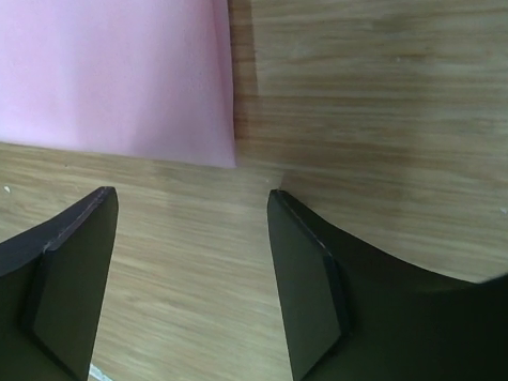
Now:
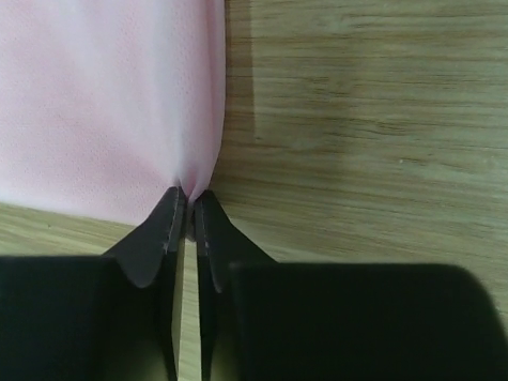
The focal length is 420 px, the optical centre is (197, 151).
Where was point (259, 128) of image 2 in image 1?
[257, 41]
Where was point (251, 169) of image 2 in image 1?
[252, 85]
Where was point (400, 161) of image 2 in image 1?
[397, 58]
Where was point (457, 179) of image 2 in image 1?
[455, 72]
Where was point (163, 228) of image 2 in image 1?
on the gripper
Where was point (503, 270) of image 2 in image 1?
[507, 166]
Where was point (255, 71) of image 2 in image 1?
out of view
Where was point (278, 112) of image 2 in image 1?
[275, 22]
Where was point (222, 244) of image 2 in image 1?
on the gripper
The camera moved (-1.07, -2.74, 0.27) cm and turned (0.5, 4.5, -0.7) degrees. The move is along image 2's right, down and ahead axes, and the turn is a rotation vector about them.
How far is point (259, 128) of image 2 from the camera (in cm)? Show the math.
Match in image 1: (257, 41)
Lens distortion: small
Without the rotation = (257, 41) rotated by (-0.5, -4.5, 0.7) degrees = (225, 46)
Shift in y = 46 - 128 = -82 px
Pixels from centre = 46 - 151 = -105 px
Depth = (focal length * move down - pixels from centre * move ahead) / shift = (420 * (-2.74) - (-105) * 0.27) / (-82) = (-1150.8 - (-28.35)) / (-82) = -1122.45 / (-82) = 13.7 cm
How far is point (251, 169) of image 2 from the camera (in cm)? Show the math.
Match in image 1: (252, 85)
Lens distortion: small
Without the rotation = (252, 85) rotated by (-0.5, -4.5, 0.7) degrees = (219, 90)
Shift in y = 90 - 169 = -79 px
Pixels from centre = 90 - 151 = -61 px
Depth = (focal length * move down - pixels from centre * move ahead) / shift = (420 * (-2.74) - (-61) * 0.27) / (-79) = (-1150.8 - (-16.47)) / (-79) = -1134.33 / (-79) = 14.4 cm
